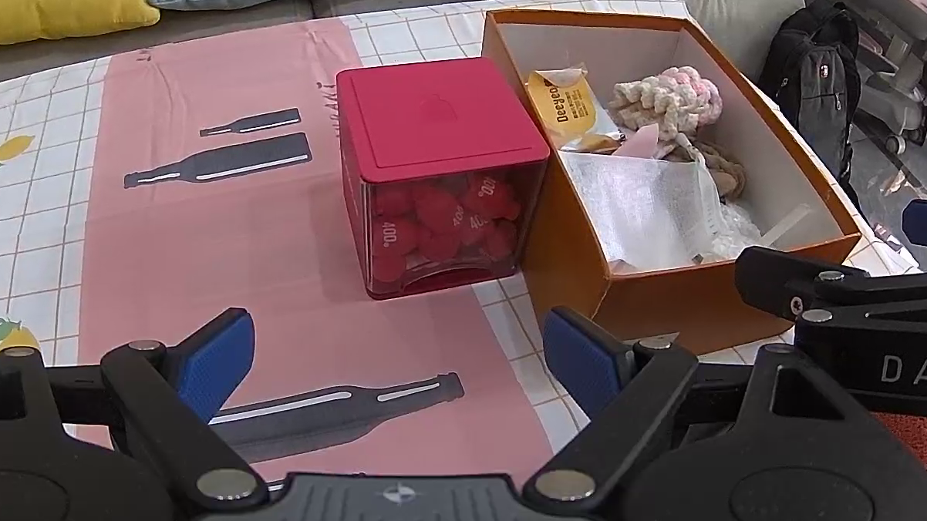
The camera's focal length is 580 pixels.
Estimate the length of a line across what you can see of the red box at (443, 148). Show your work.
True size ≈ 16.1 cm
Opposite edges: (435, 61), (458, 284)
Size in pixels = √((458 − 435)² + (284 − 61)²) = 224 px
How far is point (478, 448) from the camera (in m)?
0.32
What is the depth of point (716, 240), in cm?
34.8
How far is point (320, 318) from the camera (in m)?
0.39
